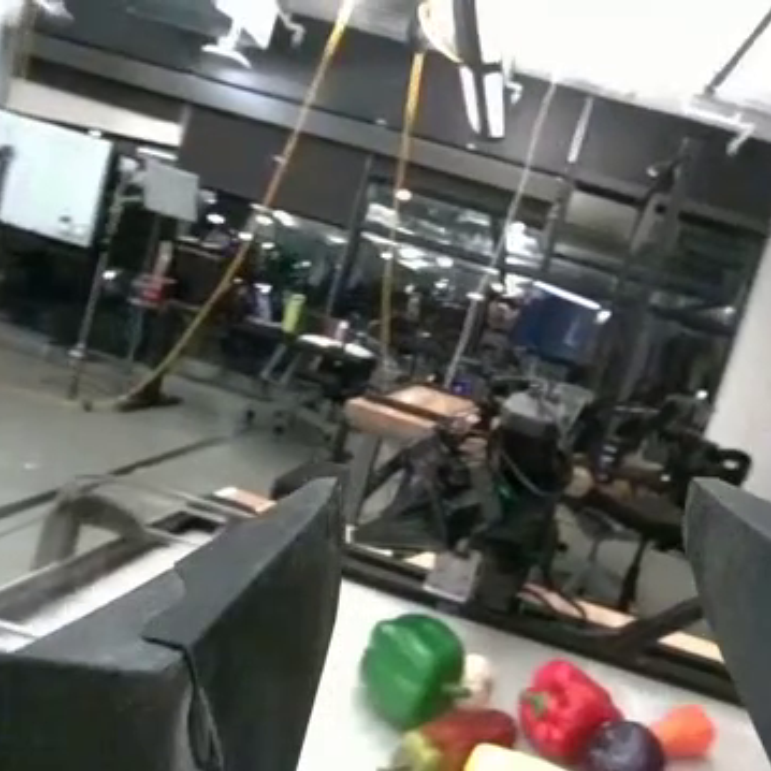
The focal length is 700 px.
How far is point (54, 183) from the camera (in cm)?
432.7
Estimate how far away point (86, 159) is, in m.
4.30
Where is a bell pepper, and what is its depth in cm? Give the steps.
Position in the image: (413, 656)
Edge pixels: (361, 672), (462, 672)
Size in the image = 462 - 361 = 101 px
Real size ≈ 7.9 cm
Distance = focal length · real size / size in the image = 700 · 7.9 / 101 = 54.8 cm
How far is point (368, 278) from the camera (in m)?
4.56
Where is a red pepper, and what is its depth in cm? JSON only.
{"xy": [565, 701], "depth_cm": 54.6}
